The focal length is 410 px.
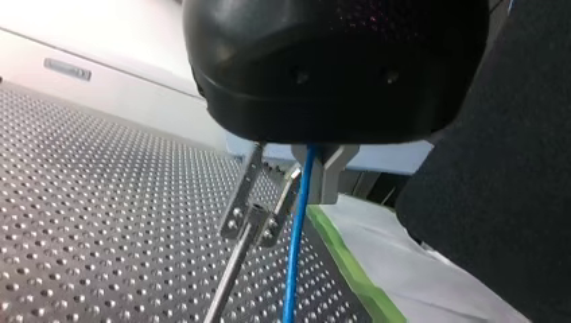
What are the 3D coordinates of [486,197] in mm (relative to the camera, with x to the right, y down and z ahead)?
(374, 44, 781)

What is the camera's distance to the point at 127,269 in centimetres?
32.9

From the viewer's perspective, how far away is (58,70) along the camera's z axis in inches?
45.01

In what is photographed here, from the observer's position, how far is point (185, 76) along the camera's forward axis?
4.316ft

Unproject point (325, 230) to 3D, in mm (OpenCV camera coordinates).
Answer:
(53, 85, 612)

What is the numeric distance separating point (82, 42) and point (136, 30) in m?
0.16

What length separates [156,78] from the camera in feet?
4.03

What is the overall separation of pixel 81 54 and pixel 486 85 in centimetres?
104.5

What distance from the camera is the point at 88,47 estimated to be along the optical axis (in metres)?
1.17

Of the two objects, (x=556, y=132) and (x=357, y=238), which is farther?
(x=556, y=132)

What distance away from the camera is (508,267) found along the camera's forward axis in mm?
709

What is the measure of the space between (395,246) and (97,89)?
0.95m

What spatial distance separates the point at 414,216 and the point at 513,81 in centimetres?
33.3

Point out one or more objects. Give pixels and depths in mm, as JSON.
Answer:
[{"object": "plain post", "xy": [228, 279], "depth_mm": 218}]

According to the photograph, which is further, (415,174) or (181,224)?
(415,174)

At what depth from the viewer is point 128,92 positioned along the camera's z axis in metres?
1.21

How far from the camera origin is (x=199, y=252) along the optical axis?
40.2 cm

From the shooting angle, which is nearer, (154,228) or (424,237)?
(154,228)
